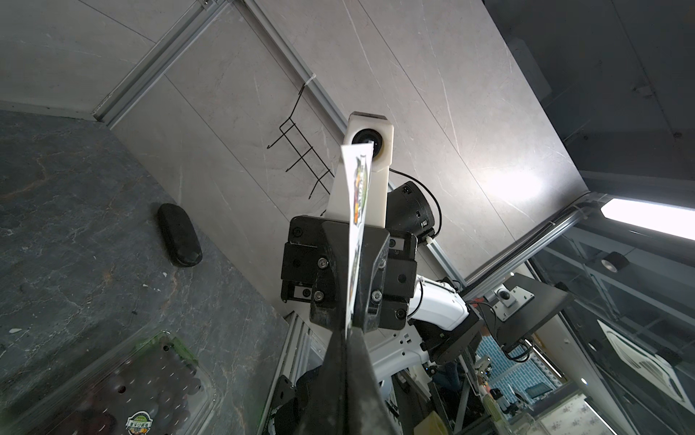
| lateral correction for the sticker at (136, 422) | 22.7 cm to the left. |
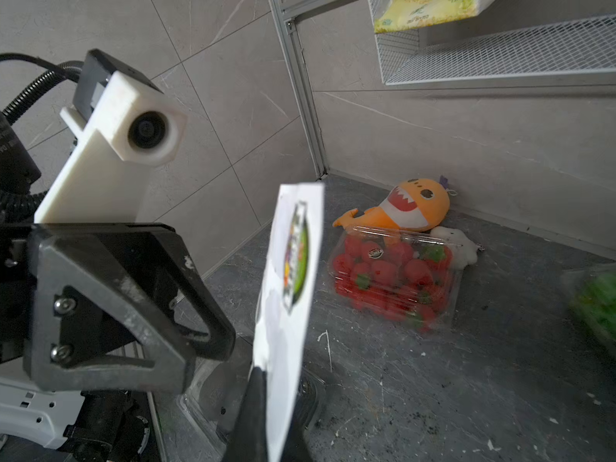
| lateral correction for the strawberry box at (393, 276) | 20.4 cm to the right. |
